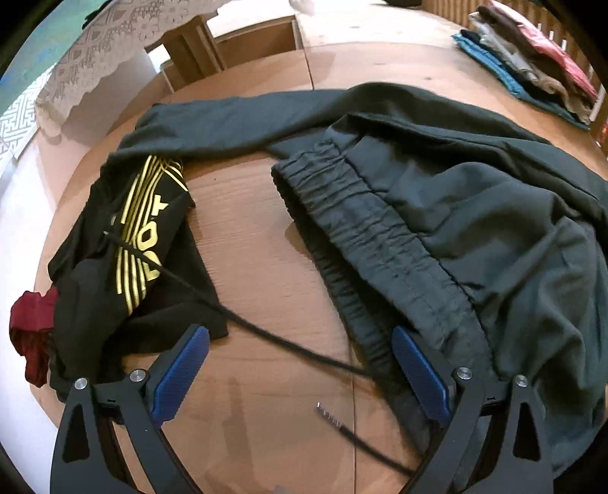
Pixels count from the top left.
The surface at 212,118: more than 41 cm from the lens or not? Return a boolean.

False

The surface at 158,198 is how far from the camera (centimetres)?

18.7 cm

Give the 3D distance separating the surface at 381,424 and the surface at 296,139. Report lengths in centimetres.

22.8 cm

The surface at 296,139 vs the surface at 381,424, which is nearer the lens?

The surface at 381,424

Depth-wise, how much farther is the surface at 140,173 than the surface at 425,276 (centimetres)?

8.6 cm

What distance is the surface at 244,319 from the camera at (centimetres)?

14.9 cm

